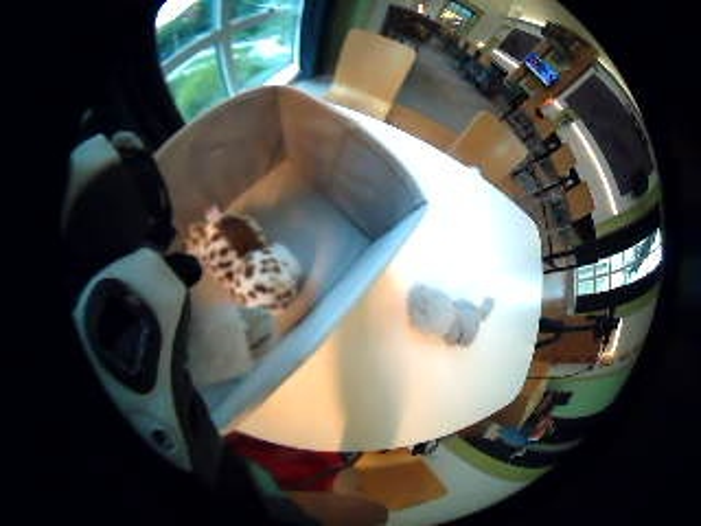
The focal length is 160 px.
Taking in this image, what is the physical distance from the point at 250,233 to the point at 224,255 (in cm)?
5.2

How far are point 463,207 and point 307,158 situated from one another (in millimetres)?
381

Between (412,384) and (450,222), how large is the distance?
14.36 inches

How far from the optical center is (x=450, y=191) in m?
0.37

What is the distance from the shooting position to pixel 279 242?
26.3 cm

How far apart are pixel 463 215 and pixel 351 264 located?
0.32 metres

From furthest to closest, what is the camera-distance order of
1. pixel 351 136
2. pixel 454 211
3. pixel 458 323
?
1. pixel 454 211
2. pixel 458 323
3. pixel 351 136

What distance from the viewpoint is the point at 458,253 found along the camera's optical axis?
341mm

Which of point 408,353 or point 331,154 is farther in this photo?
point 408,353

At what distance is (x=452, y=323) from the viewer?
0.24 m

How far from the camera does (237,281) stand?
0.14 metres

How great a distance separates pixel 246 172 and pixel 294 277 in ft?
0.64

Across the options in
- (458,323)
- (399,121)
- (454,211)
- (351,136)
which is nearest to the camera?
(351,136)

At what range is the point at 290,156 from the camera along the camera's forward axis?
268 mm

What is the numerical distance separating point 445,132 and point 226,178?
2.00 meters

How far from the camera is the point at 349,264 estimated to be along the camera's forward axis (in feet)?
0.89

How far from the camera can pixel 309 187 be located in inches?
11.56

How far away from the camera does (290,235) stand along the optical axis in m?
0.27

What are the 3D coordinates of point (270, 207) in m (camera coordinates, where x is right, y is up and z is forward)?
(-0.155, 0.083, 0.273)

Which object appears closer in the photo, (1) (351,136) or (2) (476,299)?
(1) (351,136)

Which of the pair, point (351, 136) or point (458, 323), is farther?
point (458, 323)

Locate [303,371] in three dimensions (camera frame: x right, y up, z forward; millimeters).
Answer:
(-92, -207, 241)

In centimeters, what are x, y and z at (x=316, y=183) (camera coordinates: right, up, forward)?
(-7.0, 12.5, 27.7)
